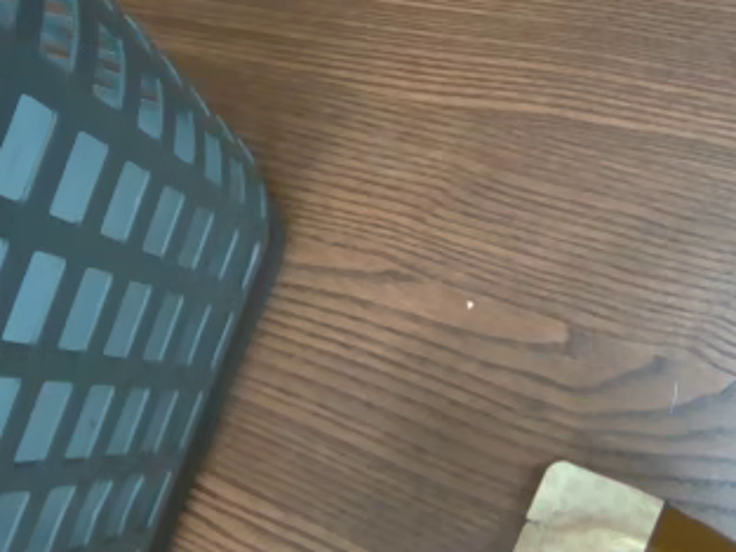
is point [156, 287] further away than 20 centimeters from cam
Answer yes or no. Answer: Yes
Tell me the distance from the camera to point [462, 496]. [centimetres] Roughly is fine. Answer: 32 centimeters
Find the distance between point [212, 156] and the camera. [centimetres] Roughly is fine. Answer: 28 centimeters
How much more remote from the camera is point [280, 355] than point [50, 400], in centimetres? Roughly is fine. Answer: 13 centimeters
i need the depth for point [727, 334]
[centimetres] Roughly is fine. Answer: 30 centimeters
In three-dimensional space, how far apart are point [50, 400] and point [212, 156], in centimetres? Roughly is fine. Answer: 10 centimeters
